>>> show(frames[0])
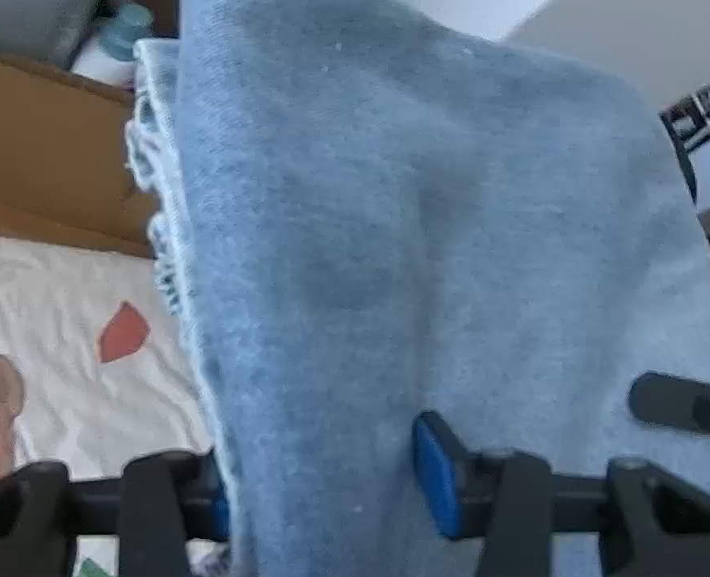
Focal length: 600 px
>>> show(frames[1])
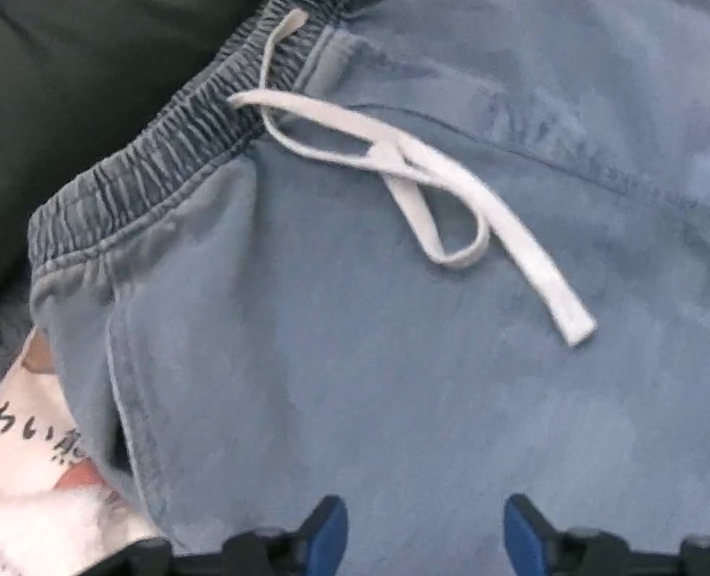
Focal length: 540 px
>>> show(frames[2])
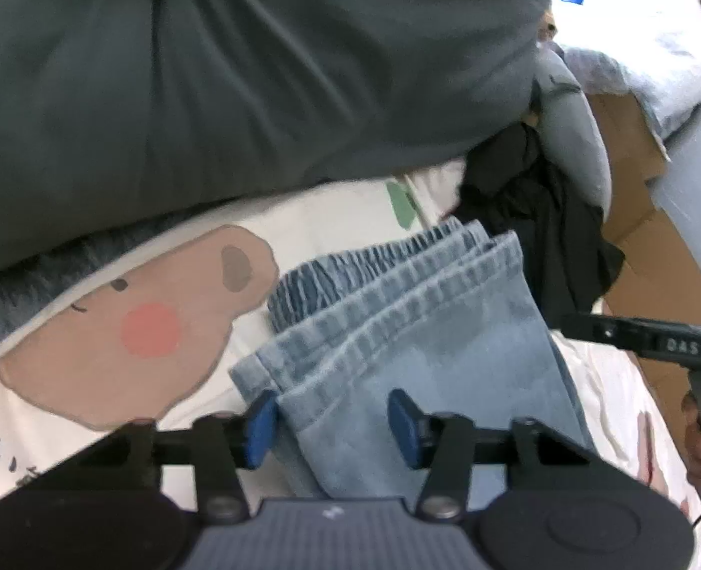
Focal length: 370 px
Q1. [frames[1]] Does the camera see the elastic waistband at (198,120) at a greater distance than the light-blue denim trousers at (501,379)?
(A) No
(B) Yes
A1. B

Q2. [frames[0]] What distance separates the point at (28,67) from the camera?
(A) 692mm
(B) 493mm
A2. B

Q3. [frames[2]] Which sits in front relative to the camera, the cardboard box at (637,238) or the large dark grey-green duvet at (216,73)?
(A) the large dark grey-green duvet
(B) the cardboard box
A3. A

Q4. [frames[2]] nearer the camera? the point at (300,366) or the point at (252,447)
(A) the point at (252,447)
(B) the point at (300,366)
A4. A

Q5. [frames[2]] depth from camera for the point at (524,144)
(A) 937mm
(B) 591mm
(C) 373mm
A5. C

